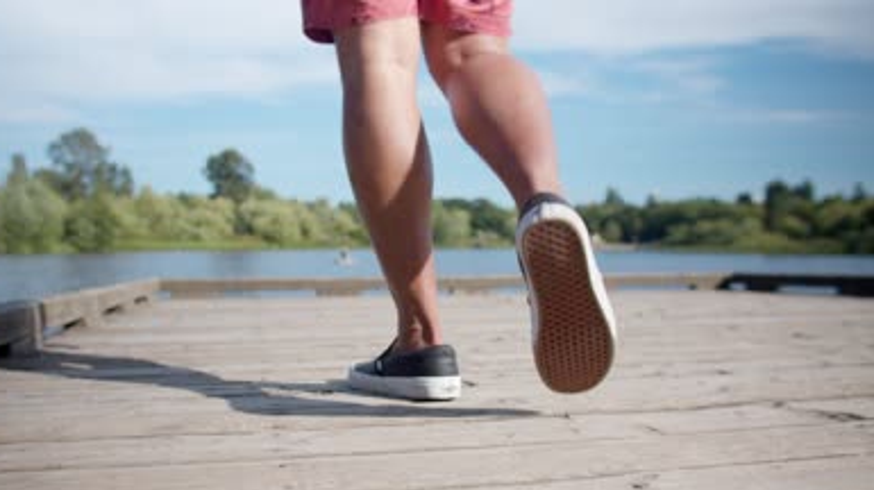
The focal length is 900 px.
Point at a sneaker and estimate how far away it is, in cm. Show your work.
Position in the image: (564, 296)
Endpoints: (543, 193), (584, 389)
Span in pixels = sqrt((584 - 543)**2 + (389 - 193)**2) = 200 px
Real span ~ 27.0 cm
Depth = focal length * real span / span in pixels = 900 * 27.0 / 200 = 121.5 cm
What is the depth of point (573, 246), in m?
1.21
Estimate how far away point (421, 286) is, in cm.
145.2
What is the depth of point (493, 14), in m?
1.50
